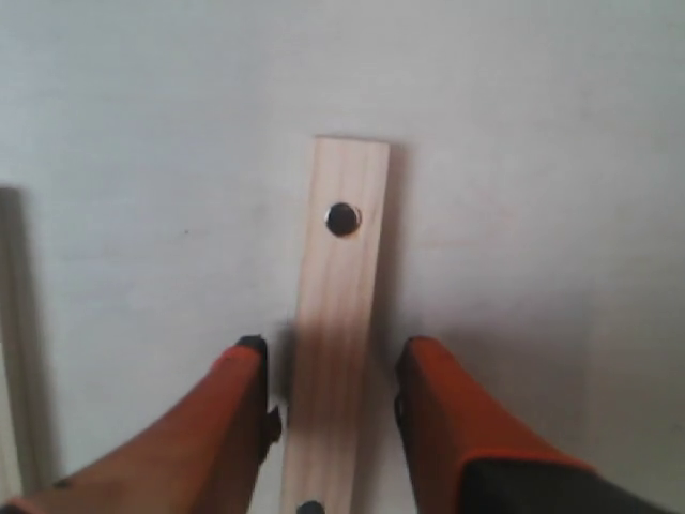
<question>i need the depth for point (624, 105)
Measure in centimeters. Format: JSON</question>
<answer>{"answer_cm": 11.9}</answer>
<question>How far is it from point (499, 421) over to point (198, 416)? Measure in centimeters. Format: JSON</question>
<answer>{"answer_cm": 4.7}</answer>
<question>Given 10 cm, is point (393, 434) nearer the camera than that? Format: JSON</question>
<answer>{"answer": false}</answer>
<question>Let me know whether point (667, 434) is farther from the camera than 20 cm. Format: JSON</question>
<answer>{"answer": false}</answer>
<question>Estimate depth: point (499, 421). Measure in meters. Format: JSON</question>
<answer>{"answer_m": 0.084}</answer>
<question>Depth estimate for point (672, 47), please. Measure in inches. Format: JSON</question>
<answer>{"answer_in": 4.6}</answer>
